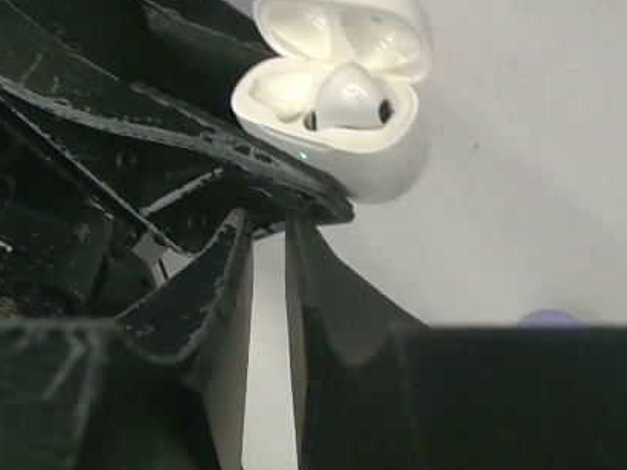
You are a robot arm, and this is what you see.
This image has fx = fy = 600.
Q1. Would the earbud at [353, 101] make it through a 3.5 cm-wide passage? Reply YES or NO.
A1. YES.

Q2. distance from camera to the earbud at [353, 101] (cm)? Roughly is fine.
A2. Its depth is about 12 cm.

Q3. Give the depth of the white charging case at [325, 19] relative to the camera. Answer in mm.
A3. I'd estimate 132 mm.

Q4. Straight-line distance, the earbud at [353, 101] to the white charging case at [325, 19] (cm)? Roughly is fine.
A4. It's about 2 cm.

